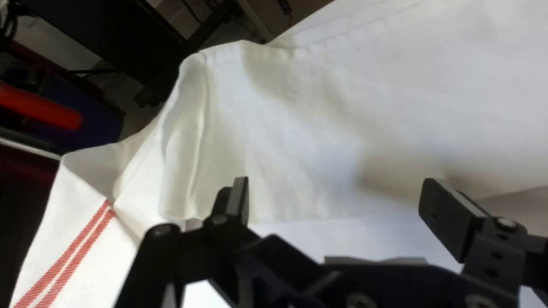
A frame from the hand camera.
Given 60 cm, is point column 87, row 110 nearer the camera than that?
no
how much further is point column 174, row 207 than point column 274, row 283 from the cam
approximately 14 cm
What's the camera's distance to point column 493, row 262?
approximately 9 cm
